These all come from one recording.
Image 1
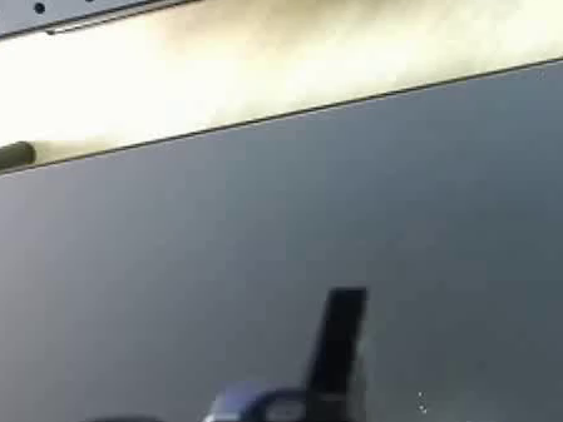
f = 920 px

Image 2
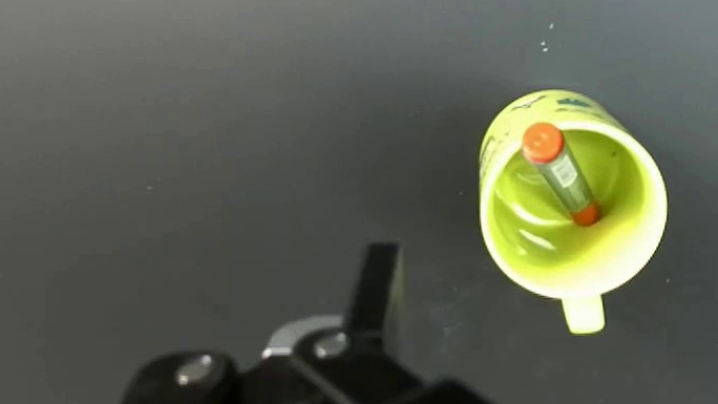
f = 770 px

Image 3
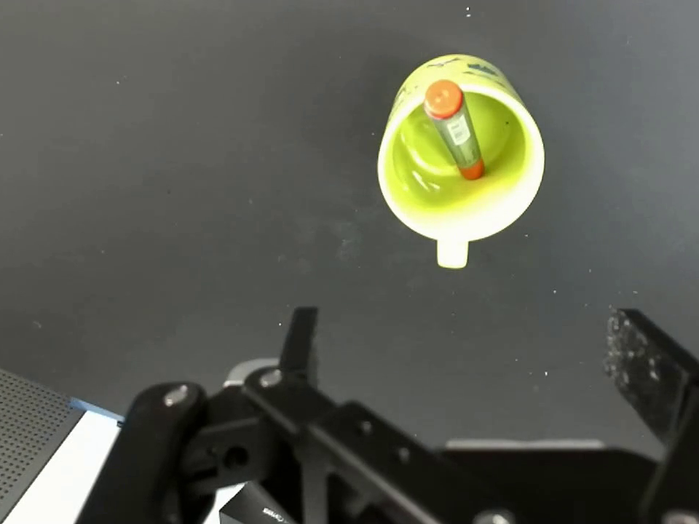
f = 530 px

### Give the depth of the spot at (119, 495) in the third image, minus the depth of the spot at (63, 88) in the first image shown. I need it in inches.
-58.1 inches

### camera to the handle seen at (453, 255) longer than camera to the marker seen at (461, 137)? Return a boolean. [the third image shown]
true

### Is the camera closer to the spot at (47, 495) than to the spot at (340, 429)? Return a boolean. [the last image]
false

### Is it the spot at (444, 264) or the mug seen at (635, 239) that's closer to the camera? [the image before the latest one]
the mug seen at (635, 239)

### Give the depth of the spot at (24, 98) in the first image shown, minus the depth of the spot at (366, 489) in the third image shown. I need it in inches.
58.6 inches

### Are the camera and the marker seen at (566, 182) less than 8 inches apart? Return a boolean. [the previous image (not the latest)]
false

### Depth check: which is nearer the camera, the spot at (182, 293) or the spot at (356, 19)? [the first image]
the spot at (182, 293)

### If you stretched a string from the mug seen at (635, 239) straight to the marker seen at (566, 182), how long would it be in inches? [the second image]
1.9 inches

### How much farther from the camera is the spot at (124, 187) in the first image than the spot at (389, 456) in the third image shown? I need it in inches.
21.0 inches

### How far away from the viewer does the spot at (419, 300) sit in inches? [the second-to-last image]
19.0 inches

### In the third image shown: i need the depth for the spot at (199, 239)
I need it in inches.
17.6 inches

